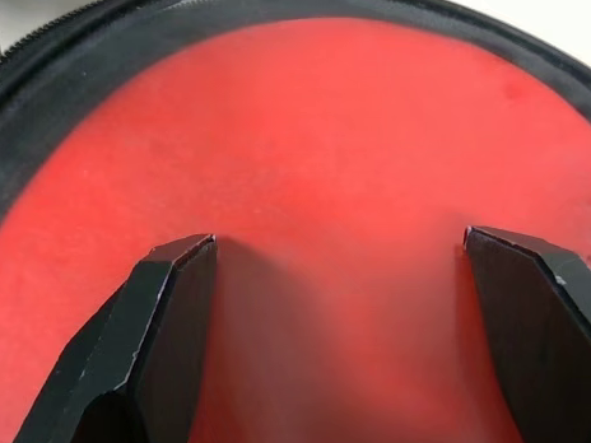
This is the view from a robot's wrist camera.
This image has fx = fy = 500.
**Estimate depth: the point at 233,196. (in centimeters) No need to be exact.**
11cm

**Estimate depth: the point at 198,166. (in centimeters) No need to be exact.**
12cm

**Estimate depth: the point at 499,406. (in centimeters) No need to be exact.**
9cm

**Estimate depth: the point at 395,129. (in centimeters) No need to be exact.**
12cm

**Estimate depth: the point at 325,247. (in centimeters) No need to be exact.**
11cm

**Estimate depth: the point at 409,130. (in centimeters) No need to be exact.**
12cm

